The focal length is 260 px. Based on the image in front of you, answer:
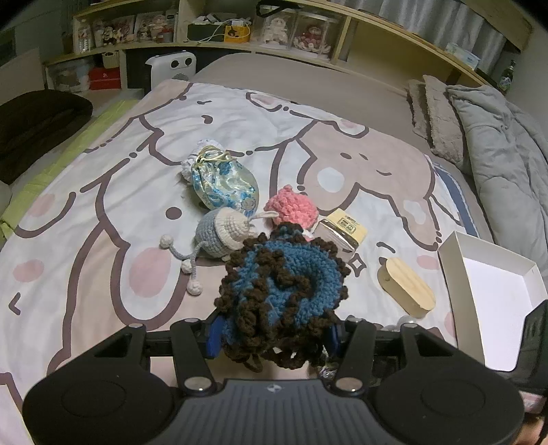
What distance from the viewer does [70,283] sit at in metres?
0.203

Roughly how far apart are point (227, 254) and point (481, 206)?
71.3cm

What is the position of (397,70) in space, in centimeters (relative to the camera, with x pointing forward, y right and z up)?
(95.1, 64.1, 92.3)

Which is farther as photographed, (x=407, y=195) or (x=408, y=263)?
(x=407, y=195)

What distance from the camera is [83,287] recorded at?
20.8cm

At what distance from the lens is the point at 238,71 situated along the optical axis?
66.2 centimetres

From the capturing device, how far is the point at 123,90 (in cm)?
99.0

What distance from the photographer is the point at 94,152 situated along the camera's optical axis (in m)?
0.320

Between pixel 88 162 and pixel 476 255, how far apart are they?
678 millimetres

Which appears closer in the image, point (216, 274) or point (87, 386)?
point (87, 386)

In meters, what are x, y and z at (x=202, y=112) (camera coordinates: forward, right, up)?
(0.449, -0.143, 0.277)

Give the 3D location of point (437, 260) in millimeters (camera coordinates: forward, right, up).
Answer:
(355, 270, -18)

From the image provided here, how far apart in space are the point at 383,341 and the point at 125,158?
40.1 cm

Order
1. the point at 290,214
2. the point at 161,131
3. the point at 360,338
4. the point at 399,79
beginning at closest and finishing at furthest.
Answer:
the point at 360,338 < the point at 290,214 < the point at 161,131 < the point at 399,79

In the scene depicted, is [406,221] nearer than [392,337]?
No

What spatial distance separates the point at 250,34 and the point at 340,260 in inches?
47.75

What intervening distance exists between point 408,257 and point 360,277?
0.105 m

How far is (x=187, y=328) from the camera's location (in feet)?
0.308

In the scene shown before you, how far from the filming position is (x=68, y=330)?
17.7 centimetres

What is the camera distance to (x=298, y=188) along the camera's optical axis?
0.373 metres

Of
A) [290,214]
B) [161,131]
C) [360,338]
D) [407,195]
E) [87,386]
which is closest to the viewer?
[87,386]

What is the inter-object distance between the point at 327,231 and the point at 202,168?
16.2cm

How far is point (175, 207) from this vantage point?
30.2 centimetres
